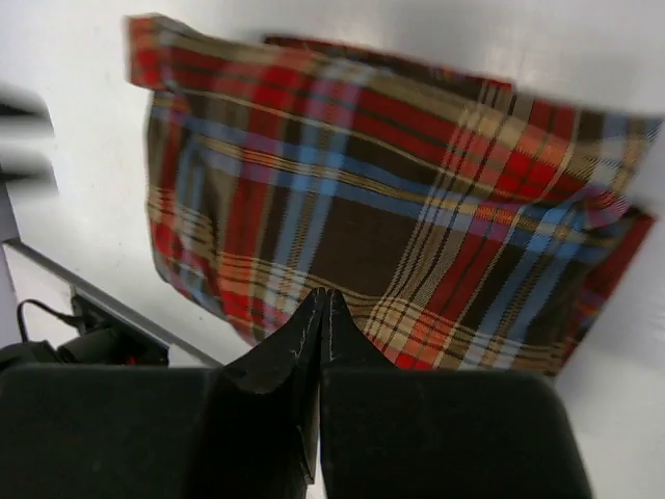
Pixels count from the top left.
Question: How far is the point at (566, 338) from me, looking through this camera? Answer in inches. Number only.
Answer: 8.6

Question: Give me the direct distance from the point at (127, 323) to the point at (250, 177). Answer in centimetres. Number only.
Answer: 40.0

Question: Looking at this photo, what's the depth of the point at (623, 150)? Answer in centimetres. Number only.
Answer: 16.9

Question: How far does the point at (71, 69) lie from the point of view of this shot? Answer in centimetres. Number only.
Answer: 40.6

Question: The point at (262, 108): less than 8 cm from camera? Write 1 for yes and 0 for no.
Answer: 0

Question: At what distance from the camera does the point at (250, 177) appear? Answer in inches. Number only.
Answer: 8.2

